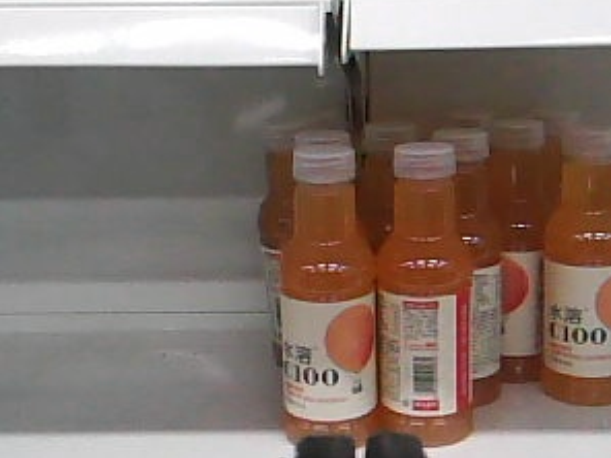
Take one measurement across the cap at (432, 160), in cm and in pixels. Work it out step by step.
Actual size: about 3.8 cm
Opposite edges: (395, 160), (455, 160)
Size in pixels = 455 - 395 = 60 px
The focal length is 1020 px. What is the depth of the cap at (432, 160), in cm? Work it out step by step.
Distance from the camera = focal length * actual size / size in pixels = 1020 * 3.8 / 60 = 64.6 cm
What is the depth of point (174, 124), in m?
0.854
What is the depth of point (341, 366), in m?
0.653
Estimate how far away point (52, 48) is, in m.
0.487
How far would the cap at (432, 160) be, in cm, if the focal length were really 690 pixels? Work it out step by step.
Distance from the camera = focal length * actual size / size in pixels = 690 * 3.8 / 60 = 43.7 cm
